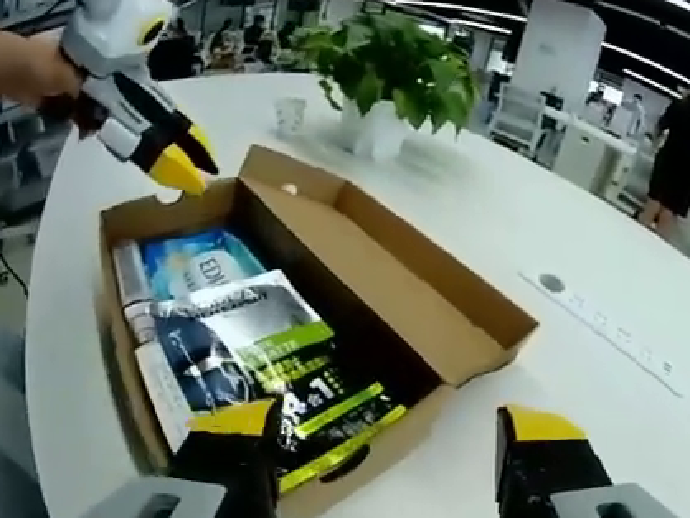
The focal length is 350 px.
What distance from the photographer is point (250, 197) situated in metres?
0.33

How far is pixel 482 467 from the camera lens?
0.709 ft

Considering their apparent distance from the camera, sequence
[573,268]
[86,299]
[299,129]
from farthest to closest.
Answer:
[299,129], [573,268], [86,299]

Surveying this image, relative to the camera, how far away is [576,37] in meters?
3.56

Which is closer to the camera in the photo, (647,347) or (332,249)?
(332,249)

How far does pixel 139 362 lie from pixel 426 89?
0.60 metres

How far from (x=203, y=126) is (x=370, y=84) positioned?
1.482ft

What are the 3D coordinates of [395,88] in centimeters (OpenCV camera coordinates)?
(8.3, -30.1, 55.9)

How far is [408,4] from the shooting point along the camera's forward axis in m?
5.00

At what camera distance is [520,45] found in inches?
164.70

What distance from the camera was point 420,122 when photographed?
0.62 m

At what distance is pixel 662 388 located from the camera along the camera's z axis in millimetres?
268

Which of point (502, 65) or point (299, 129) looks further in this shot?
point (502, 65)

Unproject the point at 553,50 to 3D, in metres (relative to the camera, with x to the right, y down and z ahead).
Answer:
(3.078, -3.169, 3.882)

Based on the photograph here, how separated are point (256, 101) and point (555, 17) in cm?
532.7

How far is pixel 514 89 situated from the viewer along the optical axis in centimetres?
271.2

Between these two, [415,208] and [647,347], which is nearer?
[647,347]

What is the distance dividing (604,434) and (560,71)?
18.436 feet

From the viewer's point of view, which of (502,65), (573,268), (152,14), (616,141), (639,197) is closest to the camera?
(152,14)

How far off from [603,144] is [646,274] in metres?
2.53

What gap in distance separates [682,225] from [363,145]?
2661 millimetres

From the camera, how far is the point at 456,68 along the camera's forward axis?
1.840 feet

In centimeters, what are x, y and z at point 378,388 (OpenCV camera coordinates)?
(2.0, 8.3, 21.2)
